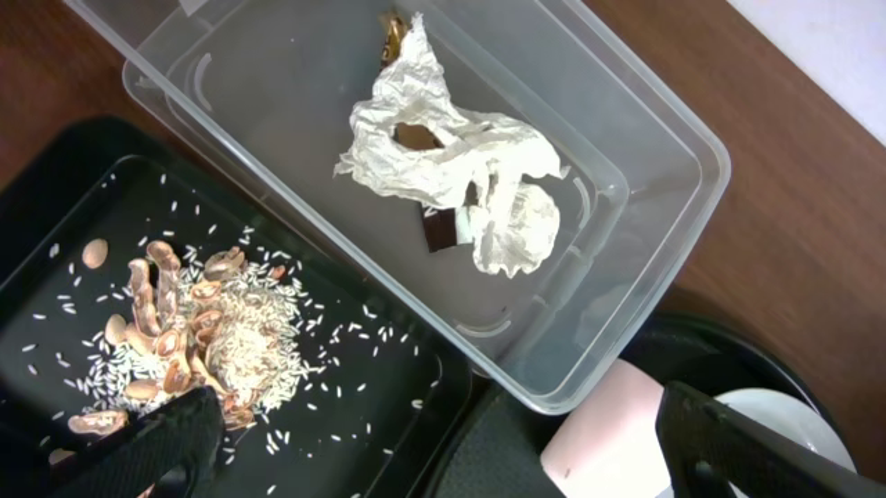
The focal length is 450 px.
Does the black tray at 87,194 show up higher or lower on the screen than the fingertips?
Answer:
Higher
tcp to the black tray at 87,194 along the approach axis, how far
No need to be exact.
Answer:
Roughly 19 cm
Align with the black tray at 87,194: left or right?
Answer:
Left
